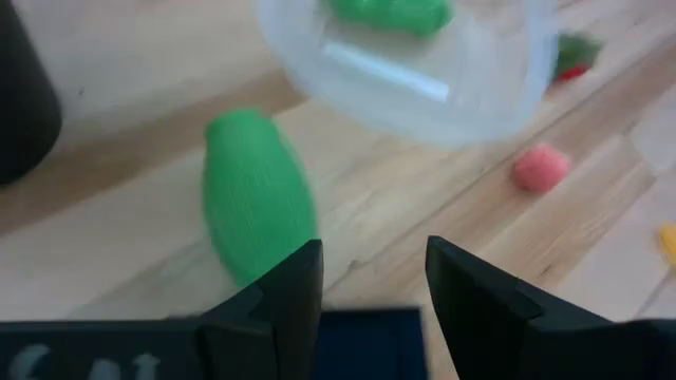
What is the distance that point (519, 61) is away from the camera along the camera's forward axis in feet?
0.887

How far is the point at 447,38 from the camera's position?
0.253 meters

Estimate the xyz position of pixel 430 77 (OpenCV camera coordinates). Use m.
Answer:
(0.061, -0.079, 0.233)

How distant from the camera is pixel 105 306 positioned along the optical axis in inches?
5.74

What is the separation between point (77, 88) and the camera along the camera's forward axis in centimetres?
17.9

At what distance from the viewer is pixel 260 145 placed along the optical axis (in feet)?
0.468

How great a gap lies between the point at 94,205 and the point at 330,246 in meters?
0.114

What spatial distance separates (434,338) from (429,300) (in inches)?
0.74

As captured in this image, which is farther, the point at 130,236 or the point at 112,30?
the point at 112,30

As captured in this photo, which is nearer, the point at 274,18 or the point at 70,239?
the point at 70,239

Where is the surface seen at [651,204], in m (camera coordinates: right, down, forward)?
(0.225, 0.008, 0.246)

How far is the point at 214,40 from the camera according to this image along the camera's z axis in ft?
0.688

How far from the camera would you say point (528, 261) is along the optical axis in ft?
0.669

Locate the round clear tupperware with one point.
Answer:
(424, 73)

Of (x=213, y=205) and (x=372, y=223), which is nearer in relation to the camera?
(x=213, y=205)

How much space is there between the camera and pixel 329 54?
218 millimetres

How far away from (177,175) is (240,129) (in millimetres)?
53

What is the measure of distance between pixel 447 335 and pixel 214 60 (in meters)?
0.194
